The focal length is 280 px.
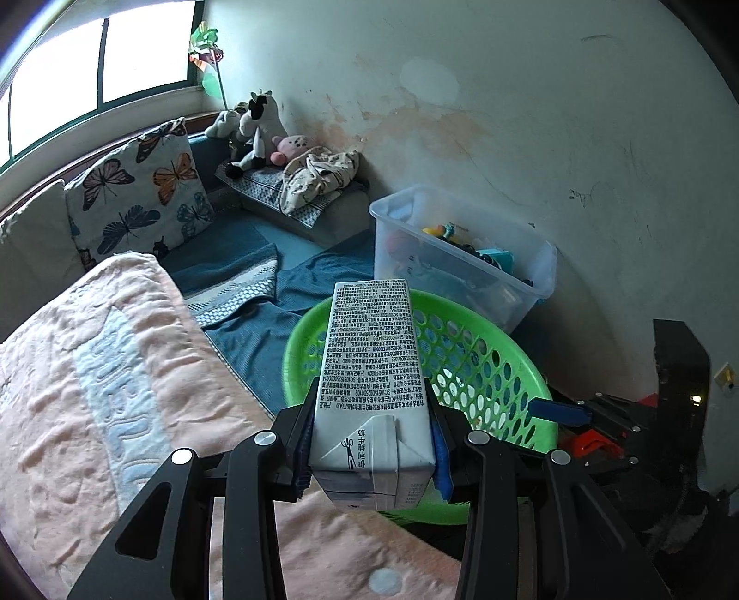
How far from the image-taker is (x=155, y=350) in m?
0.231

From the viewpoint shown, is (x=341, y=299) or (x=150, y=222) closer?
(x=341, y=299)

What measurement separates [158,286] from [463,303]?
579 millimetres

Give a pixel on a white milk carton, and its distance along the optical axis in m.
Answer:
(370, 369), 0.109 m

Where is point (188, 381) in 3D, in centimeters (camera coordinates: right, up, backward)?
(-16.3, -6.1, -21.5)

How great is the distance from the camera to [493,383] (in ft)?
1.075

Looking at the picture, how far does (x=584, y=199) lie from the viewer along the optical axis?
1.769 ft

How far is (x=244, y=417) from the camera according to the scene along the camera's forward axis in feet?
0.675

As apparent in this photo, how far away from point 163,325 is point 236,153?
1103 mm

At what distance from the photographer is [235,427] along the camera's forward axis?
0.194 m

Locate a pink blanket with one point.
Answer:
(92, 392)

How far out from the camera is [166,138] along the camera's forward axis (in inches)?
27.75

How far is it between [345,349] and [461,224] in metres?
0.797

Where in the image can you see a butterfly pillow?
[134, 193]

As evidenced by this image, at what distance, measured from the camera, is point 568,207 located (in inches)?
22.92

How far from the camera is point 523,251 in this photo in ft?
2.342

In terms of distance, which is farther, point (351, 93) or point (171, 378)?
point (351, 93)

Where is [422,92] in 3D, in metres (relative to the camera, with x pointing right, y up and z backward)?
(0.159, 0.654, -0.638)

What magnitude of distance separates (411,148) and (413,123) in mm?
88

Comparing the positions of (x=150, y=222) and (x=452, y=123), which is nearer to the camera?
(x=452, y=123)
